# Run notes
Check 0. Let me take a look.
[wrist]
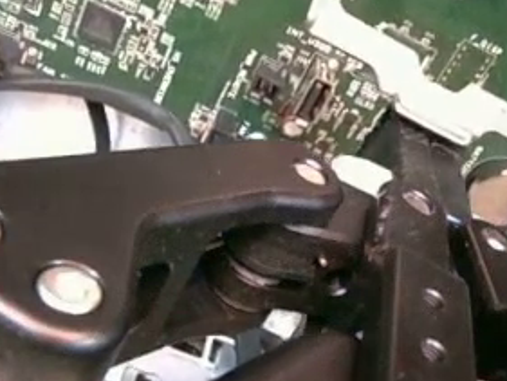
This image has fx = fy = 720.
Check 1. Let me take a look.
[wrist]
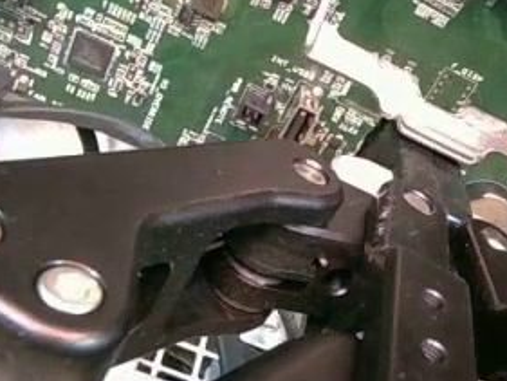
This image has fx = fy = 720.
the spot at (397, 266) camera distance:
3.7 inches.
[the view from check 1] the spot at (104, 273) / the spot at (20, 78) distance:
5.9 inches.
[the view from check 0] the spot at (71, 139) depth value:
9.2 inches.
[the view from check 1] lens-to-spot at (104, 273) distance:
3.0 inches.
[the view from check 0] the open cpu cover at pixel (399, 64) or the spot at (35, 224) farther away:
The open cpu cover at pixel (399, 64).
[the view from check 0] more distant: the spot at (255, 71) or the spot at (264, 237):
The spot at (255, 71).
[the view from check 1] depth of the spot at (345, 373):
3.2 inches.
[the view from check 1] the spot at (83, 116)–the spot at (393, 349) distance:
5.8 inches.
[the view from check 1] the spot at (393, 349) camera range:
3.0 inches.
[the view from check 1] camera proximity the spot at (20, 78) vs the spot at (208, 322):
The spot at (208, 322).
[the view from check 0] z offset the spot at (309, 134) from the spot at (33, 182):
5.0 inches.
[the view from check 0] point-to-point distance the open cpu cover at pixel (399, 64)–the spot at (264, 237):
3.8 inches.
